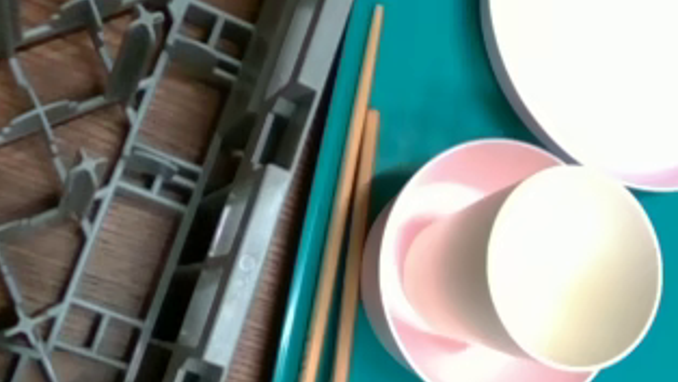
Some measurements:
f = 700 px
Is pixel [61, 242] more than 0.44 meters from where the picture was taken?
nope

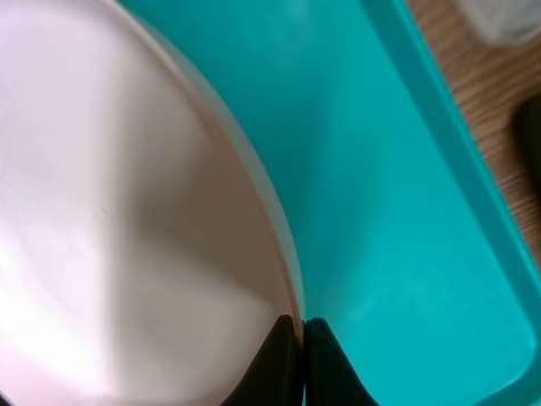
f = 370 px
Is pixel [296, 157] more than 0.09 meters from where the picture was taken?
yep

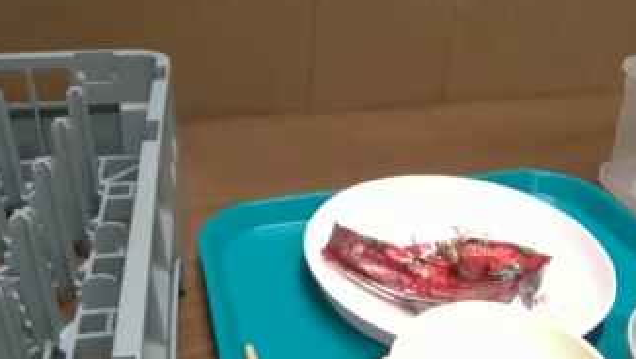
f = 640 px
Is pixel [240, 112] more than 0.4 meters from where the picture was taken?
yep

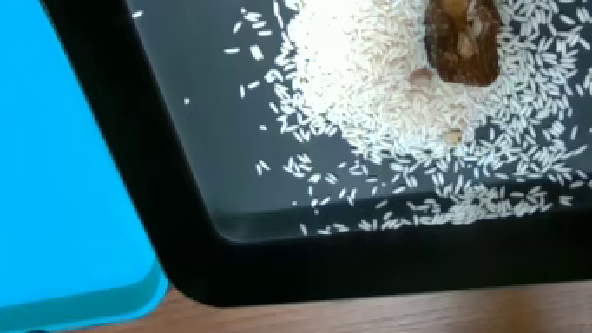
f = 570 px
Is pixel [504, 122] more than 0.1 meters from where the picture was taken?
yep

